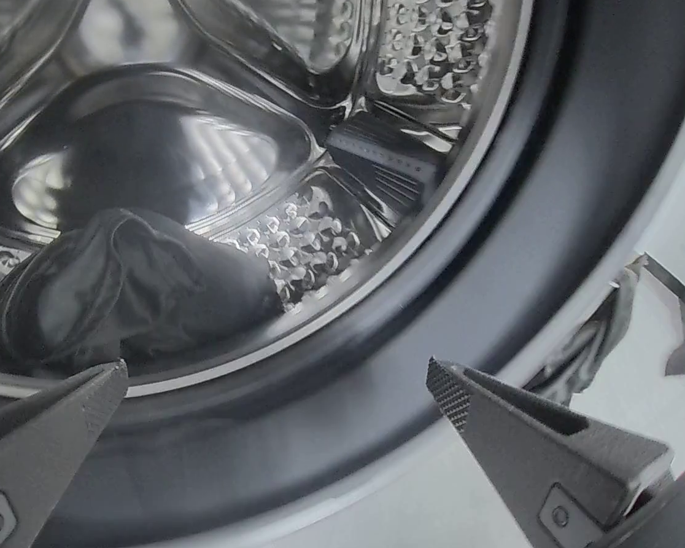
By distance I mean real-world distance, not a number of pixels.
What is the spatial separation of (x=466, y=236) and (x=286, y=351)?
0.105m

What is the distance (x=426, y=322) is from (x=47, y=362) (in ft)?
0.656

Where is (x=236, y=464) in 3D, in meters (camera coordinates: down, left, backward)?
(0.086, 0.042, -0.130)

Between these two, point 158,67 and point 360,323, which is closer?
point 360,323

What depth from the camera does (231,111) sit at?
0.265 metres

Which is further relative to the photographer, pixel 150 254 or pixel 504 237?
pixel 150 254

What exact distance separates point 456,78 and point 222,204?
0.271 meters

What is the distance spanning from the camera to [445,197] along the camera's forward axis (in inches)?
6.13

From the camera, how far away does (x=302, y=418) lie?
5.77 inches

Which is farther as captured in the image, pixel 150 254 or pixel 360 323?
pixel 150 254

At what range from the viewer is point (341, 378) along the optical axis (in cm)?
15.6

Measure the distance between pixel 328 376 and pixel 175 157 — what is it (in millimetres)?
248

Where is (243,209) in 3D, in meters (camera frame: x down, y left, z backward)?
(-0.073, 0.113, -0.352)

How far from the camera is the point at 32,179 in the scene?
0.196 metres

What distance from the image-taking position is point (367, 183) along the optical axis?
0.990 feet

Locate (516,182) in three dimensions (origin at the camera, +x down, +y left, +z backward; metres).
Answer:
(-0.035, -0.075, -0.128)

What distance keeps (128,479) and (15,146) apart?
0.283 meters

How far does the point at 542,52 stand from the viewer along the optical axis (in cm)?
10.4

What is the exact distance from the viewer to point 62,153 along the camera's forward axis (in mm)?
200

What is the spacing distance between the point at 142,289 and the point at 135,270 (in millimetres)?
14

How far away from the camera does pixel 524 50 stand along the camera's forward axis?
11.0 cm
